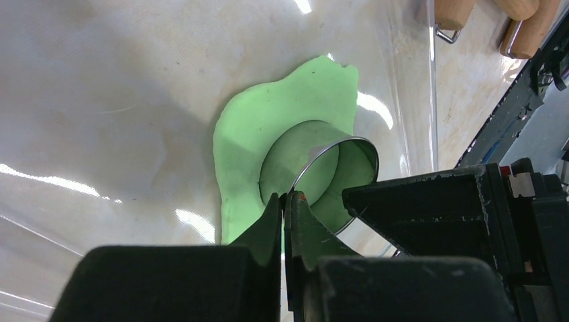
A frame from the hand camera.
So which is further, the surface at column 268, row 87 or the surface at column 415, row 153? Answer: the surface at column 415, row 153
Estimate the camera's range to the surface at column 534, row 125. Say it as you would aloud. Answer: forty-six centimetres
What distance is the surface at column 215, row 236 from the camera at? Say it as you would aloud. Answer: seventeen centimetres
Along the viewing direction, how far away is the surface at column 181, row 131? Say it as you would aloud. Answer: thirteen centimetres
